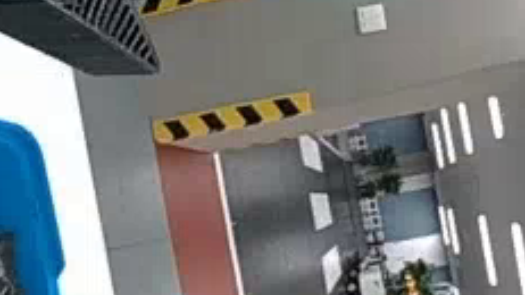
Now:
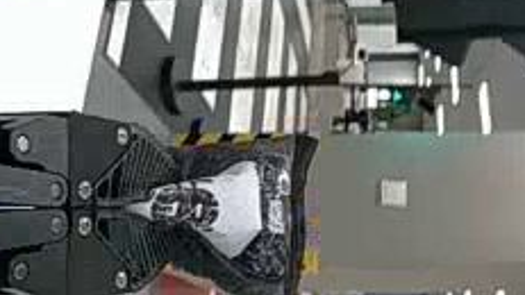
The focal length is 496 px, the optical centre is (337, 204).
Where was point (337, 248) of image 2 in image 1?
[326, 87]
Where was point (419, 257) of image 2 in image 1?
[407, 79]
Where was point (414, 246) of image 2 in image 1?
[401, 69]
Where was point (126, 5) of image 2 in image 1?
out of view
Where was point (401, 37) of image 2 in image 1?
out of view
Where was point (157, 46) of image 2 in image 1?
out of view
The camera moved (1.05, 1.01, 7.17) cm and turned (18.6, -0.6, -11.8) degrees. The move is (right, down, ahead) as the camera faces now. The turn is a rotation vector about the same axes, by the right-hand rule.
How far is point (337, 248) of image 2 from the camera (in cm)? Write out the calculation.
Match in image 1: (326, 87)
Lens distortion: small
Without the rotation = (326, 87) rotated by (-18.6, 0.6, 11.8) degrees = (339, 250)
Shift in x = 339 − 337 = 2 px, too small to triangulate
Depth ≈ 233.1 cm
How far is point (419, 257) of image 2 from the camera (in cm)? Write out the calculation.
Match in image 1: (407, 79)
Lens distortion: small
Without the rotation = (407, 79) rotated by (-18.6, 0.6, 11.8) degrees = (418, 259)
Shift in y = 259 − 257 = 2 px, too small to triangulate
Depth ≈ 228.3 cm
